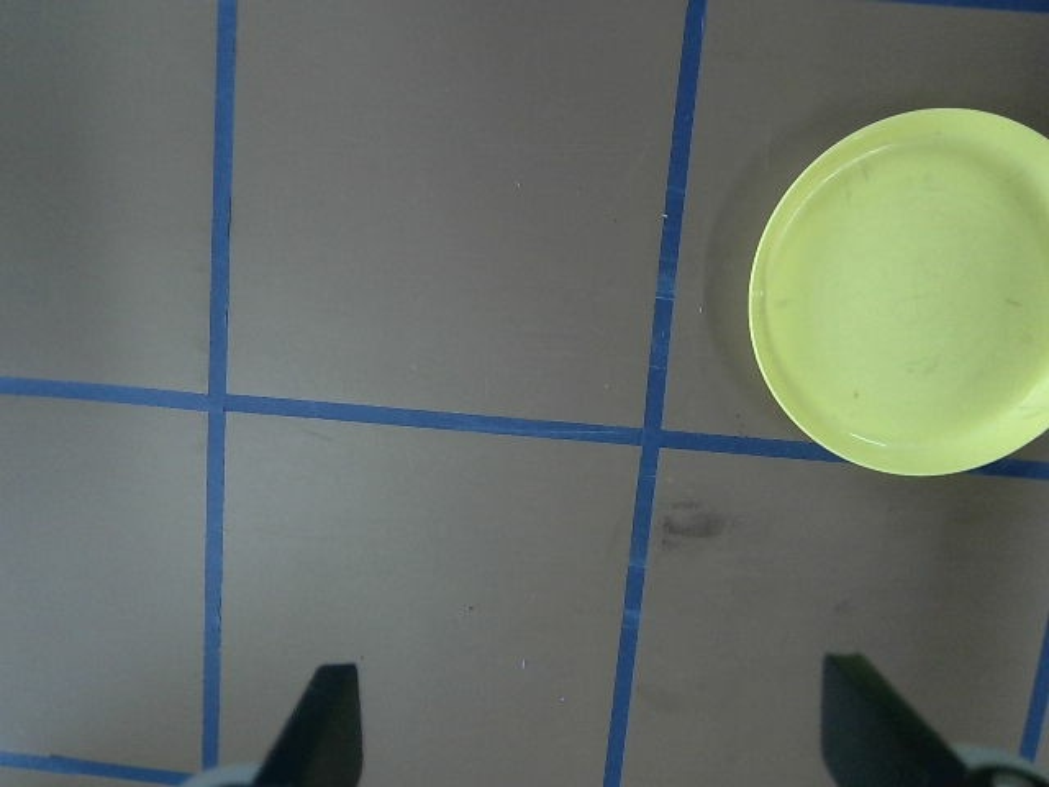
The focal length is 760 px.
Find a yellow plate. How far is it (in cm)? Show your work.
Location: (902, 274)
Endpoints: (899, 115), (899, 473)
Size in the image = 473 - 115 = 358 px
Actual size ≈ 18.1 cm
Distance = focal length * actual size / size in the image = 760 * 18.1 / 358 = 38.4 cm
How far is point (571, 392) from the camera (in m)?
0.415
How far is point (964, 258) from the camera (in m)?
0.391
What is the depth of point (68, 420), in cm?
43.2
